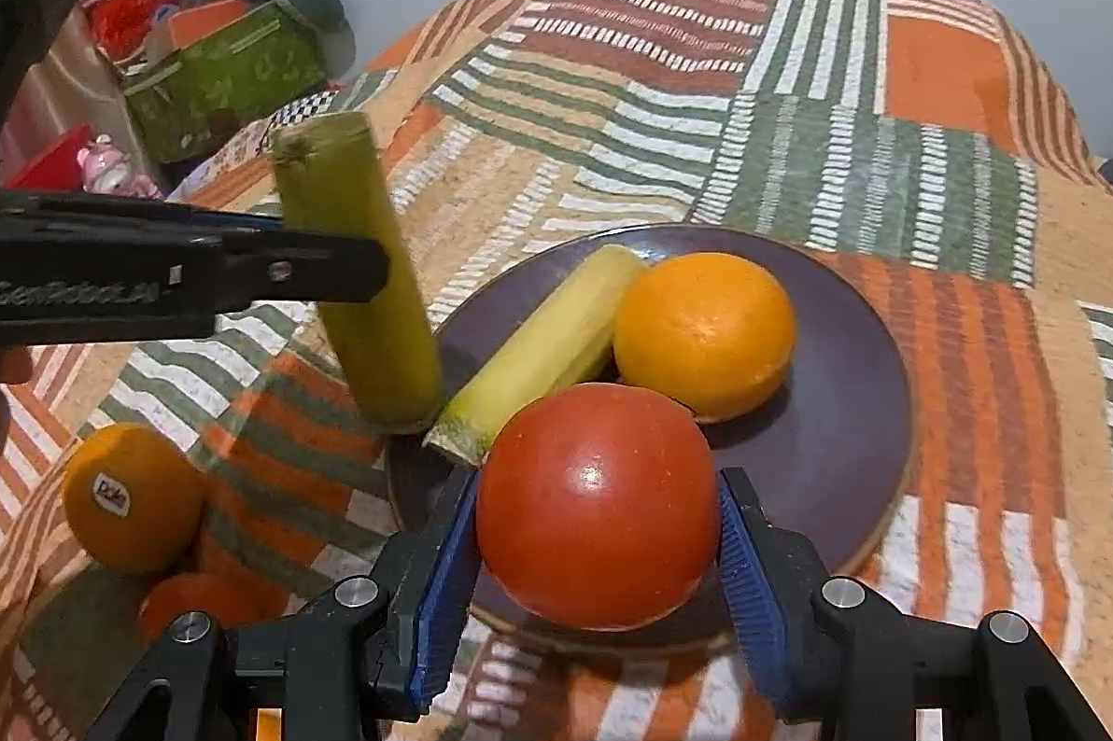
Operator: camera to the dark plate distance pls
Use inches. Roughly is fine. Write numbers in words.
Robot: Seven inches.
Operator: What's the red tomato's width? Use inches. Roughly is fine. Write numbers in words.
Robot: Two inches.
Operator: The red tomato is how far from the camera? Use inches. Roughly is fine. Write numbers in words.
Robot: Four inches.
